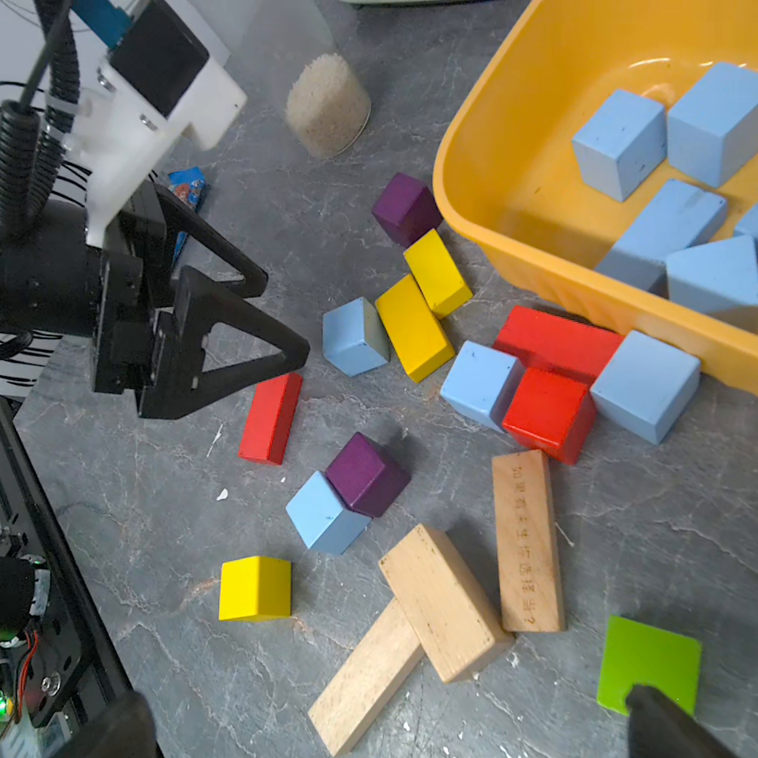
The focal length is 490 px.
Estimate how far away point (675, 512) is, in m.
0.206
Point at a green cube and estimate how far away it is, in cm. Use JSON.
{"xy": [647, 656], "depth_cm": 17.1}
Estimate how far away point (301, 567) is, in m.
0.296
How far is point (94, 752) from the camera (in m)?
0.077
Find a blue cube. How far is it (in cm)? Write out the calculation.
Location: (720, 116)
Edges: (691, 89), (756, 153)
Apparent span = sqrt((756 - 691)^2 + (153 - 89)^2) = 91 px
Actual span: about 4.0 cm
Depth = focal length * actual span / apparent span = 490 * 4.0 / 91 = 21.5 cm
